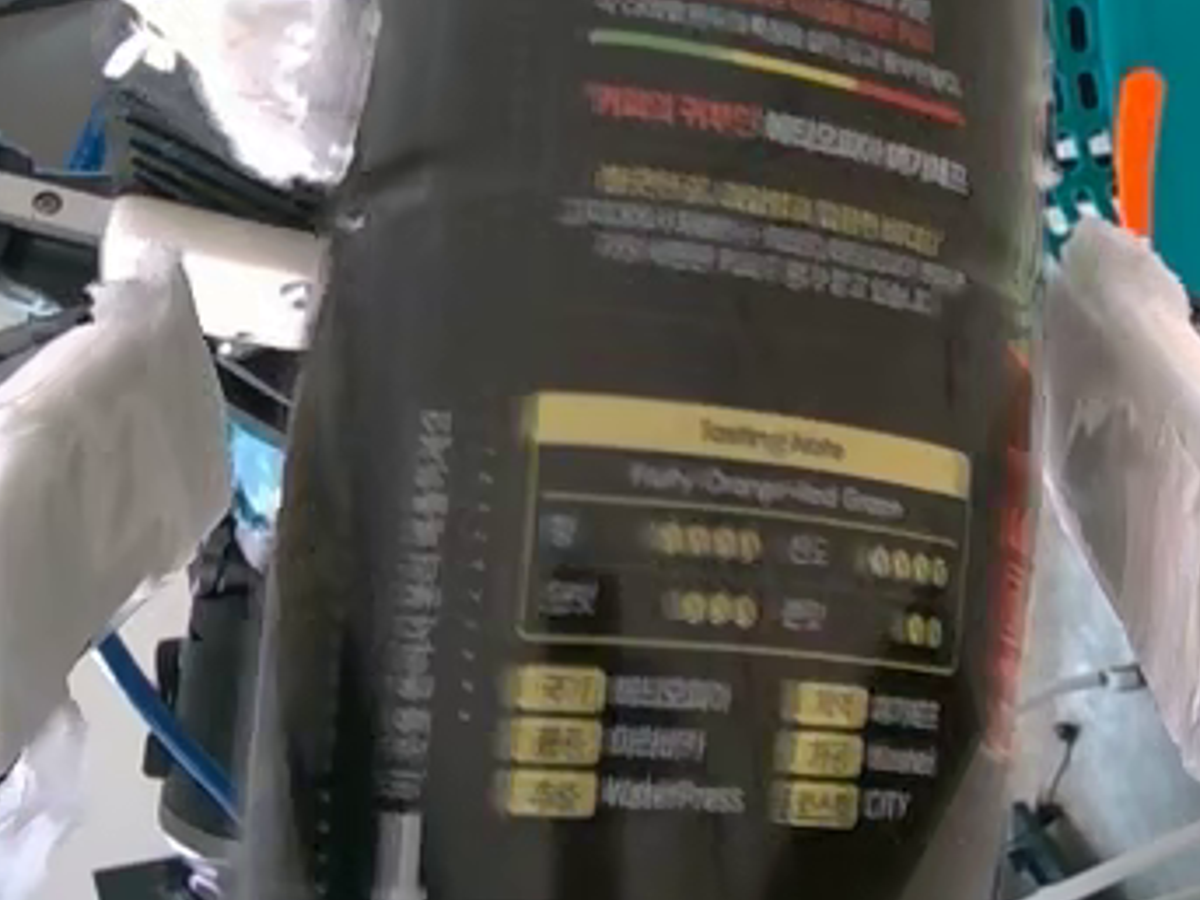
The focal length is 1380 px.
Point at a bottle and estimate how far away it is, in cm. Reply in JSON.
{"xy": [655, 344], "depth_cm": 8.7}
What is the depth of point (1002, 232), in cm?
10.1
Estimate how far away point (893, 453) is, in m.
0.092
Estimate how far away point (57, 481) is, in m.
0.090
